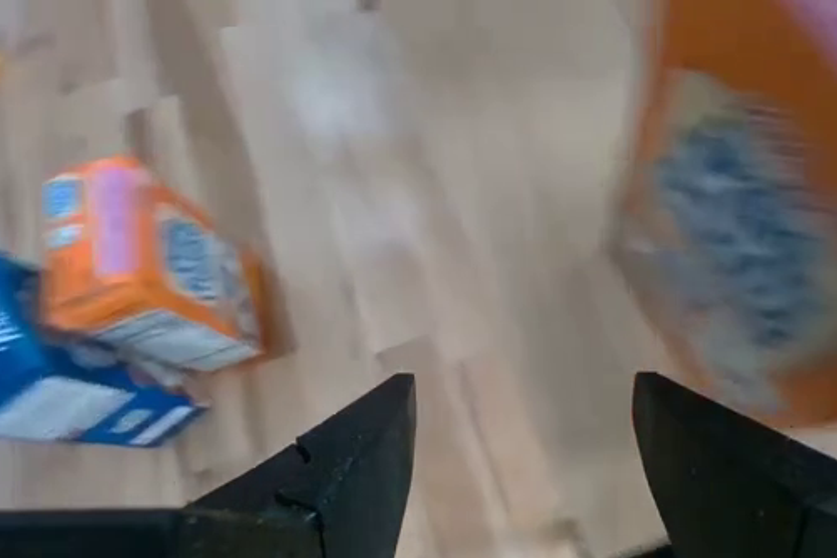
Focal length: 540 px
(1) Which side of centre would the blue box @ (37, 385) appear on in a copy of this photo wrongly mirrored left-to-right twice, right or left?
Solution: left
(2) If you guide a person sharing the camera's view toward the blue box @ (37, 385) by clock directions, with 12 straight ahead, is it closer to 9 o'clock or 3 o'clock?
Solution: 9 o'clock
